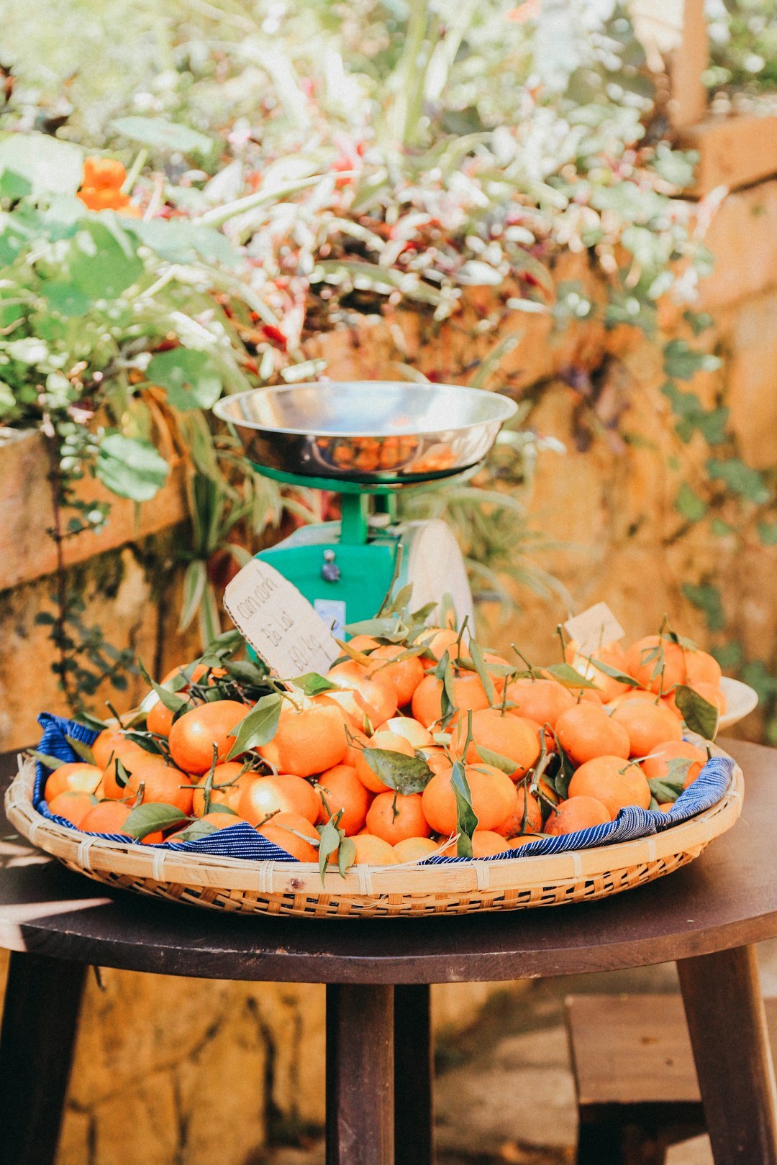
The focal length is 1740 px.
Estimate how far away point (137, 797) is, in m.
1.133
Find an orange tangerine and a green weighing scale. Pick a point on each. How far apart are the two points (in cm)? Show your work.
Orange tangerine: at (481, 795), depth: about 109.2 cm
Green weighing scale: at (367, 484), depth: about 143.7 cm
Difference across the image: about 22.8 cm
Depth difference = 143.7 - 109.2 = 34.5 cm
Distance = sqrt(difference across the image^2 + depth difference^2) = sqrt(22.8^2 + 34.5^2) = 41.4 cm
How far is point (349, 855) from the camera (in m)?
1.042
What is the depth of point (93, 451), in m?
1.602
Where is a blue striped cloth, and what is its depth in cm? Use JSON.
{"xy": [272, 852], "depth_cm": 104.4}
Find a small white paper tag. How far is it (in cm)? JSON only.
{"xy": [278, 621], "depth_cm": 122.8}
